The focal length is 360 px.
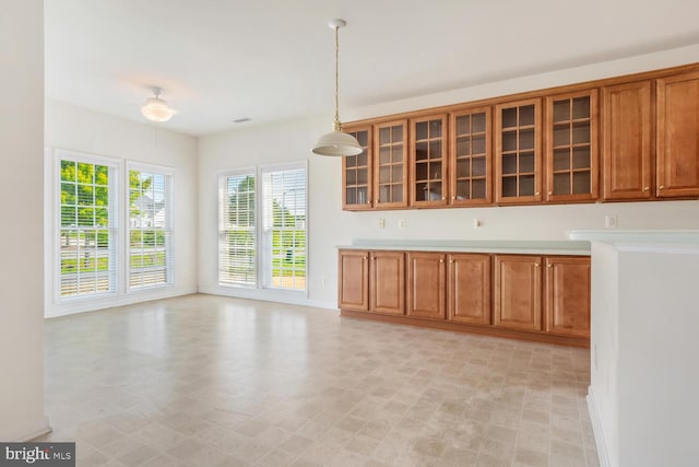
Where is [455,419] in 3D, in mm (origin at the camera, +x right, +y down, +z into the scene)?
(652, 1137, 2211)

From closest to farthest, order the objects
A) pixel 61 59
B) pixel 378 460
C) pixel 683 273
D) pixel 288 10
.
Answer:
pixel 683 273
pixel 378 460
pixel 288 10
pixel 61 59

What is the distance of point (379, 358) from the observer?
130 inches

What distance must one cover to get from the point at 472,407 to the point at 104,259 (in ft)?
18.4

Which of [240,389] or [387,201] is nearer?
[240,389]

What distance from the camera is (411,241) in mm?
4906

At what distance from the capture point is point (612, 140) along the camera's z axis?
3559 mm

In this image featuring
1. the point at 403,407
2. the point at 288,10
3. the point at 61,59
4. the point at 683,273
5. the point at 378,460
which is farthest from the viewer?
the point at 61,59

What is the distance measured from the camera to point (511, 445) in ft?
6.40

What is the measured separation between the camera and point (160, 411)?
2.31 m

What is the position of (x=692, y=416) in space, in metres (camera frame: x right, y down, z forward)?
(1.08, 0.57, 1.13)

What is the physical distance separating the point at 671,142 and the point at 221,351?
15.2ft

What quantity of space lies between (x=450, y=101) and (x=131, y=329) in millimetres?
4798

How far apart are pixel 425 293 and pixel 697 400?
10.5 feet

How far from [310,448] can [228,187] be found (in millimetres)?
5516

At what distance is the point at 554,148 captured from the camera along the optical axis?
3824mm

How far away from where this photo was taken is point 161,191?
21.0 feet

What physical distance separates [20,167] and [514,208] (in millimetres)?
4419

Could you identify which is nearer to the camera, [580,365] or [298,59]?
[580,365]

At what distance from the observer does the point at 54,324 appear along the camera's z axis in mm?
4516

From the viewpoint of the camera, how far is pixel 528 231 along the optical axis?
4.22 meters

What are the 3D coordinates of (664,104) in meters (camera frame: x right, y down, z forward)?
(2.94, -1.20, 3.37)

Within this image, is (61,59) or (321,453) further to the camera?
(61,59)
